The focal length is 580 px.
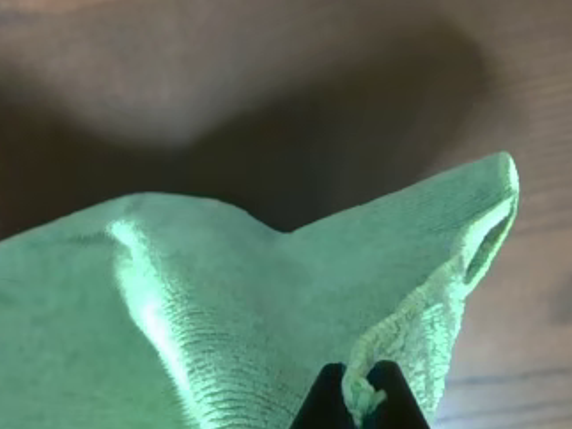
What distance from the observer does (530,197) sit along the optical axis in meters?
0.29

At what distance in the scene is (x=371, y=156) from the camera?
30.0cm

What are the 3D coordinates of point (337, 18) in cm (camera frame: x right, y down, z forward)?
(2.7, -10.2, 29.4)

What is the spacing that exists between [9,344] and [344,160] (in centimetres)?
17.5

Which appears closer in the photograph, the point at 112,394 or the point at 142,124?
the point at 112,394

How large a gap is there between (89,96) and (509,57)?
0.22 m

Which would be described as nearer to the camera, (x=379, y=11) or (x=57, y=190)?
(x=379, y=11)

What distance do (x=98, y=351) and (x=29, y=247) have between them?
5.6 cm

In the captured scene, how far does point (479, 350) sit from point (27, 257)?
0.23m

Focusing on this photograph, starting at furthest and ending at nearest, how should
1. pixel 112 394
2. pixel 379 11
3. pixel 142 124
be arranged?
pixel 142 124 > pixel 379 11 > pixel 112 394

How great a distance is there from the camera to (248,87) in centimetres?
30.4

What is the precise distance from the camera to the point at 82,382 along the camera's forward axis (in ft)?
0.85

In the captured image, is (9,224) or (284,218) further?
(9,224)

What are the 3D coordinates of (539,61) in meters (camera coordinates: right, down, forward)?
(0.132, -0.080, 0.283)

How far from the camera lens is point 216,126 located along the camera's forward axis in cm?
30.9

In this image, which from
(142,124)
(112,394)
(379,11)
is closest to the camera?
(112,394)

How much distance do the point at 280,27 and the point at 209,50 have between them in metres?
0.04

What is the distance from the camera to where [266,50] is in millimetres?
301

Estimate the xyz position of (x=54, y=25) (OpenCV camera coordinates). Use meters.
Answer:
(-0.121, -0.099, 0.314)

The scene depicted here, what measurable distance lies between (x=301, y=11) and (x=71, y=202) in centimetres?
16.0

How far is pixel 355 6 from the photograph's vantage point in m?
0.29

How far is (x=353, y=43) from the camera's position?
0.29m

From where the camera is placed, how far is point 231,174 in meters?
0.31
